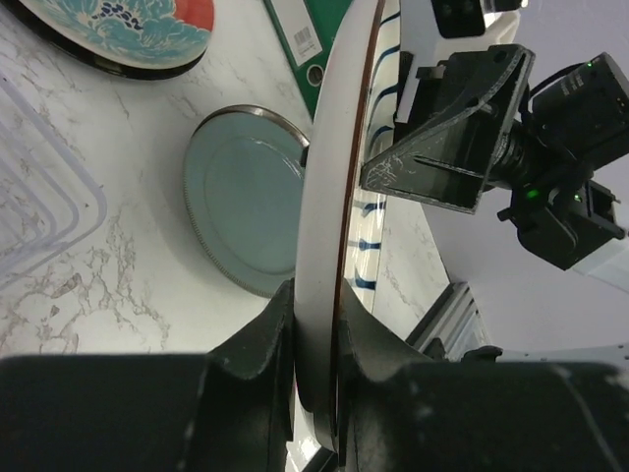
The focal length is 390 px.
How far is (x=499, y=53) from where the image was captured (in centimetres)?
23.3

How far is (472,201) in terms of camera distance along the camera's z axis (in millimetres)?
254

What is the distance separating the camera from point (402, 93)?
26.8 centimetres

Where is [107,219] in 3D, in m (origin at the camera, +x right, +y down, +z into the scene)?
(-0.192, -0.016, 0.345)

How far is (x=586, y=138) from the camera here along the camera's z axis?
27.3 cm

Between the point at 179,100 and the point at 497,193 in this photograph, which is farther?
the point at 497,193

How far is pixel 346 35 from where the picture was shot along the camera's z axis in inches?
4.22

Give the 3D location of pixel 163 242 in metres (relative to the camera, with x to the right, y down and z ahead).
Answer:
(-0.154, 0.005, 0.379)

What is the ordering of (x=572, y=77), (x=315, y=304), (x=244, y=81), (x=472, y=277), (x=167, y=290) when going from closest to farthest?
(x=315, y=304) < (x=572, y=77) < (x=167, y=290) < (x=244, y=81) < (x=472, y=277)

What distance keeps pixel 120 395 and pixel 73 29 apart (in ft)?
1.313

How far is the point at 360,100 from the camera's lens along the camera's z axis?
0.328 ft

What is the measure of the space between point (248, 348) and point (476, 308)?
0.892 metres

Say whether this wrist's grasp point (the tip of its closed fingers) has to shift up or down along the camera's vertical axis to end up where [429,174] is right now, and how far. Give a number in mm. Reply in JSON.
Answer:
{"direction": "up", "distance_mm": 58}

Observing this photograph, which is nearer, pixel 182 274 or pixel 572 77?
pixel 572 77

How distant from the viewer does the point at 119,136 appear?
1.209ft

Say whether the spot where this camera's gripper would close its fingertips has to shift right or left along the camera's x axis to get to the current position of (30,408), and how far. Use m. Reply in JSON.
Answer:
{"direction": "left", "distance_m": 0.022}

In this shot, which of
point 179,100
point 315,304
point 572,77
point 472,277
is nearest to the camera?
point 315,304

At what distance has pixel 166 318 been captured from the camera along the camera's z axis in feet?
1.201

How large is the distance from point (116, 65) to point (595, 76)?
0.384 metres

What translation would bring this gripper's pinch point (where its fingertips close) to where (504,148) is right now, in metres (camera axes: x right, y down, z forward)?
(0.136, -0.083, 0.130)

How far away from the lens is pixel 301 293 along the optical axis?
10.7 cm

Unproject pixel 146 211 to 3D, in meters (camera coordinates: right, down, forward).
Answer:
(-0.169, -0.024, 0.373)

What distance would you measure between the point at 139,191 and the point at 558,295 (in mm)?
790

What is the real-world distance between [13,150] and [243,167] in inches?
8.33

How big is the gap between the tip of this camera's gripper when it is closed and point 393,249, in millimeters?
548

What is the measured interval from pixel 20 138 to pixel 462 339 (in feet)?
2.571

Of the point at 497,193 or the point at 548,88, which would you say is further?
the point at 497,193
